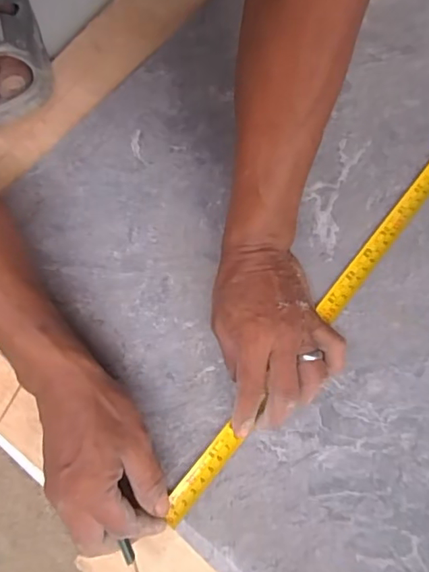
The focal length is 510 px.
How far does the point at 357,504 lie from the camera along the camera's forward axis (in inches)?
15.09

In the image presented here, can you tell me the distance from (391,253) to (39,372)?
290 millimetres

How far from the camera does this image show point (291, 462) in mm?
389

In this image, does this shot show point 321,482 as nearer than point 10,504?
Yes

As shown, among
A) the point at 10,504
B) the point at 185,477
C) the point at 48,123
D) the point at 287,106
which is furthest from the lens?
the point at 48,123

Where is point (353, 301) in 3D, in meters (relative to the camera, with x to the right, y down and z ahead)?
(0.113, 0.012, 0.420)

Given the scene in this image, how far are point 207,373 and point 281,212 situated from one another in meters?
0.138

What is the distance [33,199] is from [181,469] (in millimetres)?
256

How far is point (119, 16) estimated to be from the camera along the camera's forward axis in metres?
0.498

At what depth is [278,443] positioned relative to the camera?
1.287ft

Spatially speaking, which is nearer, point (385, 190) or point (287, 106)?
point (287, 106)

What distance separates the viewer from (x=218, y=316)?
37.9 cm

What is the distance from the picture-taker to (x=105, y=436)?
331mm

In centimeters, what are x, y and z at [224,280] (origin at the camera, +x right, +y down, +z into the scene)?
(0.7, -0.5, 37.9)

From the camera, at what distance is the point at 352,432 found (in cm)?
39.4

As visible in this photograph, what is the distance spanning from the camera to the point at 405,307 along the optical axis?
420mm

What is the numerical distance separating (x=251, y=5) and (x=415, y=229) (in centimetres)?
23.3

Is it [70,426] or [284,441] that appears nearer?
[70,426]

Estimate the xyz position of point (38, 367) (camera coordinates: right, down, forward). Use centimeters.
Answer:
(-11.6, 5.3, 33.6)

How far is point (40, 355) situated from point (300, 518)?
0.719 ft

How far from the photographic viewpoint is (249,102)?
1.062 feet

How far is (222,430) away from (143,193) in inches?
8.16

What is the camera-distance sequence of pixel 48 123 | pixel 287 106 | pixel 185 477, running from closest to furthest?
1. pixel 287 106
2. pixel 185 477
3. pixel 48 123
